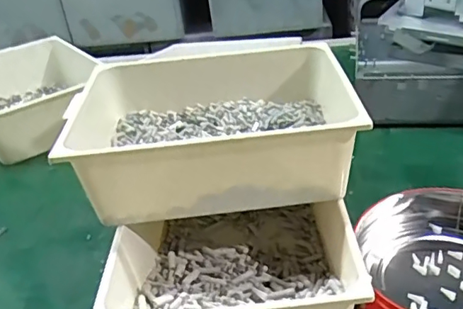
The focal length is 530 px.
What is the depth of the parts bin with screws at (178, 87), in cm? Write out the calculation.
Opposite edges: (48, 155), (372, 122)
Physical span ≈ 43.2 cm
Span in pixels = √((372 - 48)² + (155 - 122)²) = 326 px
Depth = focal length · physical span / span in pixels = 530 · 43.2 / 326 = 70.2 cm
